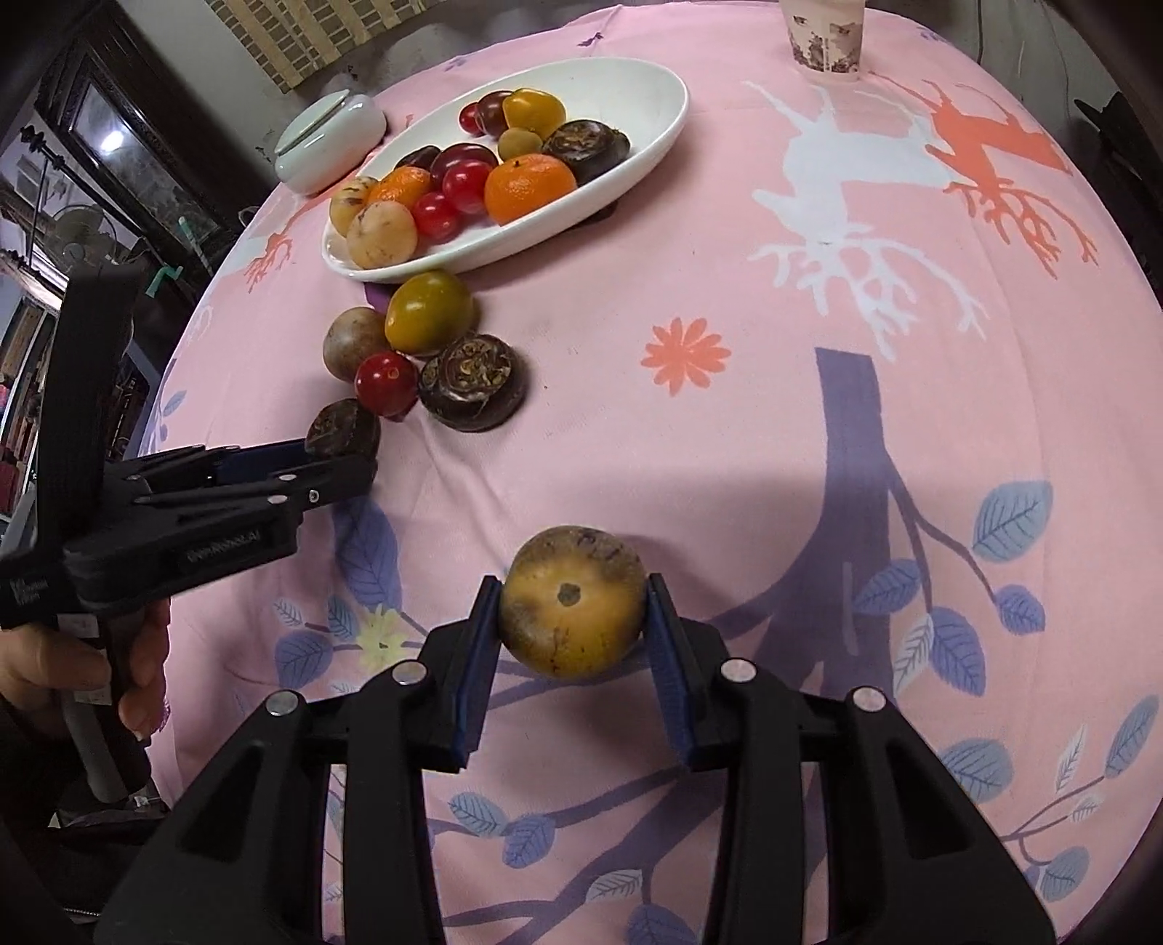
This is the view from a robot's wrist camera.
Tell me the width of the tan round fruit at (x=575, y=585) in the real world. That'd be about 0.036 m.
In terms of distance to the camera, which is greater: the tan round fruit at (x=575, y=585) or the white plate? That's the white plate.
